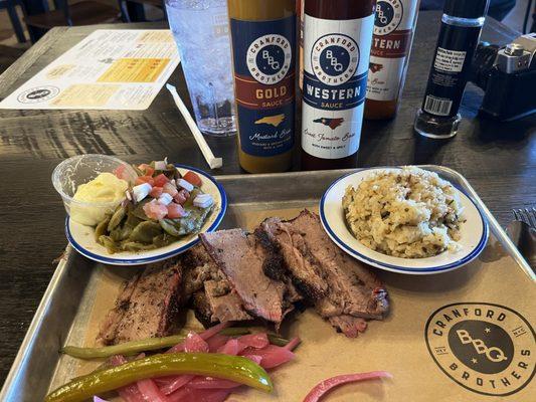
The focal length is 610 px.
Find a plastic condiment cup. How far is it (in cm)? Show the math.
Location: (82, 176)
Endpoints: (69, 216), (105, 155)
Apparent size = √((105 − 69)² + (216 − 155)²) = 71 px
Real size ≈ 6.5 cm
Distance from the camera = focal length × real size / apparent size = 610 × 6.5 / 71 = 55.8 cm
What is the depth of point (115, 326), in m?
0.471
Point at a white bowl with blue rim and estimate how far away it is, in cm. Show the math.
Location: (392, 262)
Endpoints: (320, 214), (481, 250)
Apparent size = √((481 − 320)² + (250 − 214)²) = 165 px
Real size ≈ 13.1 cm
Distance from the camera = focal length × real size / apparent size = 610 × 13.1 / 165 = 48.4 cm
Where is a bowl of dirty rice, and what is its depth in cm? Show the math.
Location: (403, 218)
Endpoints: (319, 206), (486, 232)
Apparent size = √((486 − 319)² + (232 − 206)²) = 169 px
Real size ≈ 13.4 cm
Distance from the camera = focal length × real size / apparent size = 610 × 13.4 / 169 = 48.4 cm
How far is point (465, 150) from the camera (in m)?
0.663
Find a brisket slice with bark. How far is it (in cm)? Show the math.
Location: (327, 273)
Endpoints: (275, 218), (376, 319)
Apparent size = √((376 − 275)² + (319 − 218)²) = 143 px
Real size ≈ 11.5 cm
Distance from the camera = focal length × real size / apparent size = 610 × 11.5 / 143 = 49.1 cm
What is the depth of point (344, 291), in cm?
48.5
